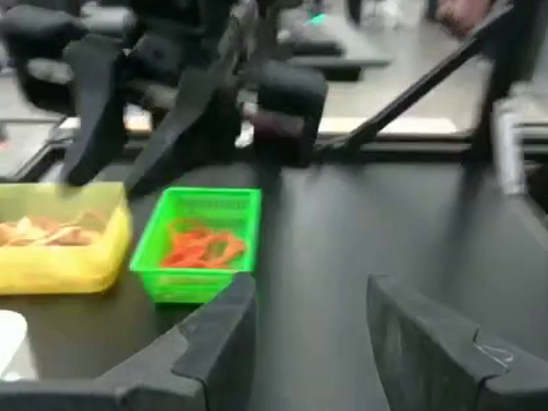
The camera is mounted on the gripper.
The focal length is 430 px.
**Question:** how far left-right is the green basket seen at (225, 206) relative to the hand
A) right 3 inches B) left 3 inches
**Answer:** B

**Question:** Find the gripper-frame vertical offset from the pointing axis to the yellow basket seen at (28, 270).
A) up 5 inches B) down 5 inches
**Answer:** B

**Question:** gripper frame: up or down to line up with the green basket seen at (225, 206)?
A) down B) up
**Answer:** A

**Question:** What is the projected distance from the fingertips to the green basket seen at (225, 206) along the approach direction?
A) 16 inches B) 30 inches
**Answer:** A

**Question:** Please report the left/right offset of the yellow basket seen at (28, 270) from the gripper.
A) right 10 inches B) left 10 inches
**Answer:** B

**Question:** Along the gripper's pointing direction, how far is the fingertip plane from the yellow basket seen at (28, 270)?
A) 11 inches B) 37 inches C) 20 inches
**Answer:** A

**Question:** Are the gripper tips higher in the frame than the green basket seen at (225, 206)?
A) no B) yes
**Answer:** A

